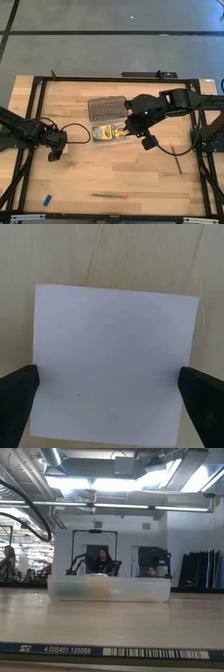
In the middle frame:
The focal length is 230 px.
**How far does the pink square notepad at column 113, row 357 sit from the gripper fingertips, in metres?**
Around 0.013 metres to the pink square notepad at column 113, row 357.

